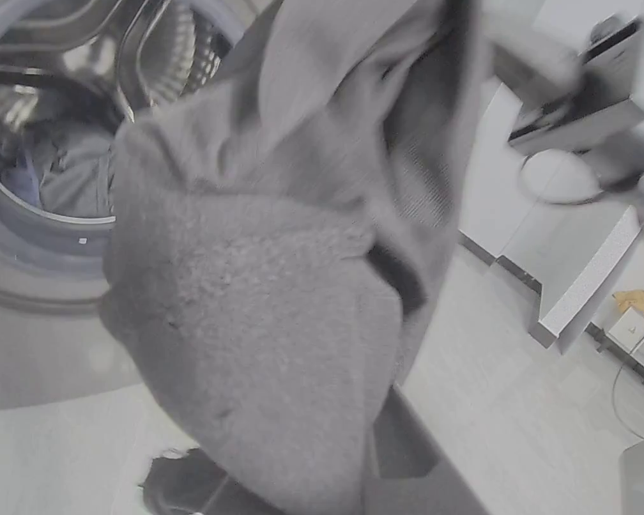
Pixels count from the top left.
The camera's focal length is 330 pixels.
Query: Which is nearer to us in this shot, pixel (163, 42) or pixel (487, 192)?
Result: pixel (163, 42)
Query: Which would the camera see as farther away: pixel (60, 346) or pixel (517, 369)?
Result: pixel (517, 369)
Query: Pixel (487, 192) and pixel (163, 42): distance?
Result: approx. 2.415 meters
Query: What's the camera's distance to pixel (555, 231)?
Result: approx. 2.171 meters
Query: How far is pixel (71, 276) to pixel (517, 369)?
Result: approx. 1.533 meters
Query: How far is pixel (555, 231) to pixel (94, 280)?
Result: approx. 2.714 meters
